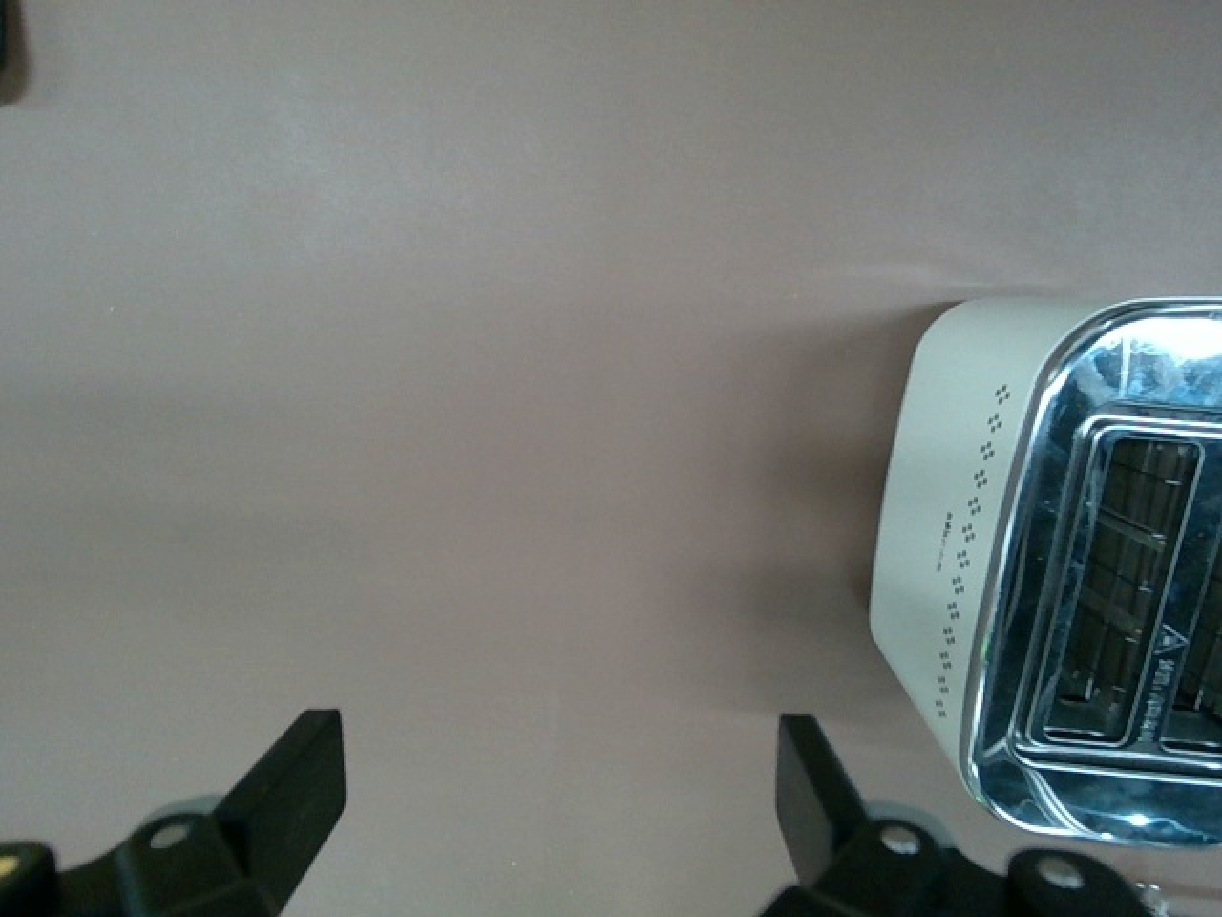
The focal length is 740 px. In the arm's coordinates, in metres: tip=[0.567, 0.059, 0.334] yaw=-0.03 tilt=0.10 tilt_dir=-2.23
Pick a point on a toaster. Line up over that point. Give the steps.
Toaster: pixel (1045, 593)
Going straight down, the gripper lands at: (624, 451)
Error right in the image: about 0.188 m
Error up in the image: about -0.029 m
Image right, in the arm's axes = (cos(yaw), sin(yaw)) = (cos(-0.03), sin(-0.03)) = (1.000, -0.030)
Image up, in the arm's axes = (-sin(yaw), cos(yaw)) = (0.030, 1.000)
Move = error right * image right + error up * image up = 0.188 * (1.000, -0.030) + (-0.029) * (0.030, 1.000) = (0.187, -0.035) m
Goal = tip + move = (0.567, 0.059) + (0.187, -0.035) = (0.754, 0.024) m
Distance to move = sqrt(0.187^2 + (-0.035)^2) = 0.190 m
Lined up to begin with (within 0.02 m)? 0.190 >= 0.02, so no
